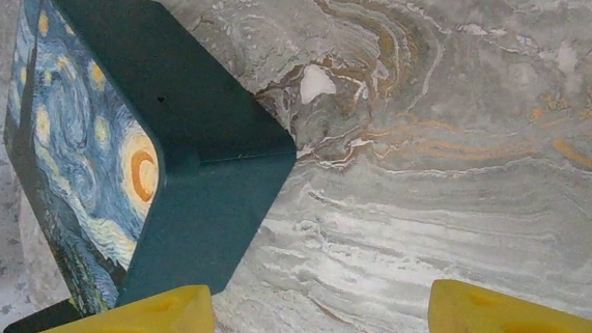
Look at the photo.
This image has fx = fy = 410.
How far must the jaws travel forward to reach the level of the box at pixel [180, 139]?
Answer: ~7.0 centimetres
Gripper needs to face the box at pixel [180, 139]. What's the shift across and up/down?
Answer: Left 5.2 centimetres / up 1.0 centimetres
